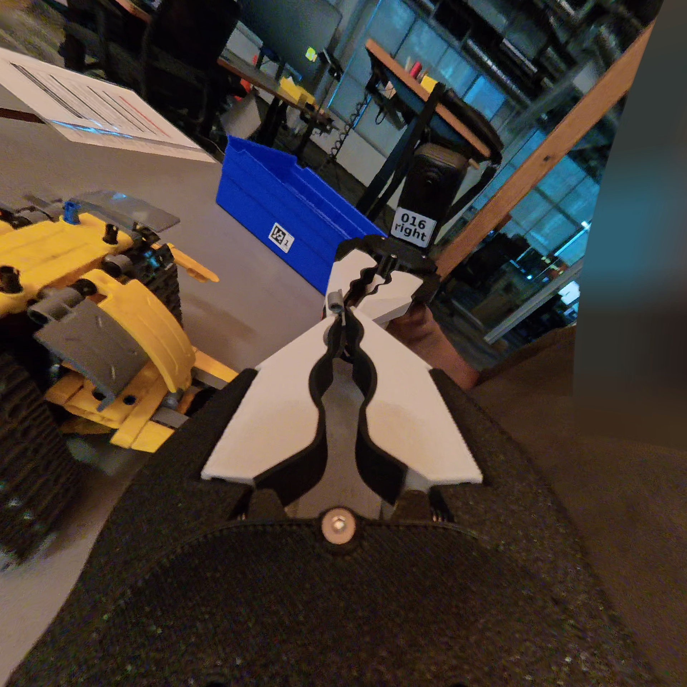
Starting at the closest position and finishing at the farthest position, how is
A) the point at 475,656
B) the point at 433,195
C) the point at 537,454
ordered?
the point at 475,656, the point at 537,454, the point at 433,195

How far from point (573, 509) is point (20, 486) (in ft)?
0.93

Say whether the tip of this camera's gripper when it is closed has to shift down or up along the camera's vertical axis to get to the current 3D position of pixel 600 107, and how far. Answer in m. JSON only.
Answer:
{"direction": "up", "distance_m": 1.602}

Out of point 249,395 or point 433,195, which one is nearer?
point 249,395

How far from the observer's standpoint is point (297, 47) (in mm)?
4651

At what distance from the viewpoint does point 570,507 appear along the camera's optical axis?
183 millimetres

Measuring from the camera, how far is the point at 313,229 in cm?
43.8

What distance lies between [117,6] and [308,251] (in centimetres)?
212.9

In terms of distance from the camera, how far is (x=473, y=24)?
4240 millimetres

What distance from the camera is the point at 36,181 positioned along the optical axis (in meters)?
0.29

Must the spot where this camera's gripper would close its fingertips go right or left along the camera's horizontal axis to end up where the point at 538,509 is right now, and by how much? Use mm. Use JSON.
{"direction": "right", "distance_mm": 40}

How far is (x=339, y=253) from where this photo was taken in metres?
0.23

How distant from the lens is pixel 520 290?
4.43 m

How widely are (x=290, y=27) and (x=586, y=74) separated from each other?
431.1 cm

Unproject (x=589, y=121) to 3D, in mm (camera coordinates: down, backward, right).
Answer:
(-1559, -2024, 1725)

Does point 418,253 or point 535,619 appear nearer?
point 535,619

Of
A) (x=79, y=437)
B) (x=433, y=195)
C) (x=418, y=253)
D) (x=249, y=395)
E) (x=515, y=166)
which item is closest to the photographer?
(x=249, y=395)

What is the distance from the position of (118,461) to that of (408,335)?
0.25 m

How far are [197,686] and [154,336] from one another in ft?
0.38

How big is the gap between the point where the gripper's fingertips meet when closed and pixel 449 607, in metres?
0.12

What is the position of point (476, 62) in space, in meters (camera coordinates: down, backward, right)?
(-4.536, -4.645, 2.142)

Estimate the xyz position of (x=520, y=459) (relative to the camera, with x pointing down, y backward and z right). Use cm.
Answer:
(2.8, -6.8, 4.2)

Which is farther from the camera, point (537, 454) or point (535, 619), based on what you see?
point (537, 454)

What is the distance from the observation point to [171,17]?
54.66 inches

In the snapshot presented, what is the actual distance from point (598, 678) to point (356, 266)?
0.694 feet

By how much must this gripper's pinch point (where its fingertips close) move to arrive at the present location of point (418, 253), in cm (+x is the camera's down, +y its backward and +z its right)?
(-7.2, -12.4, 7.2)

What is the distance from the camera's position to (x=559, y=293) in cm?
398.2
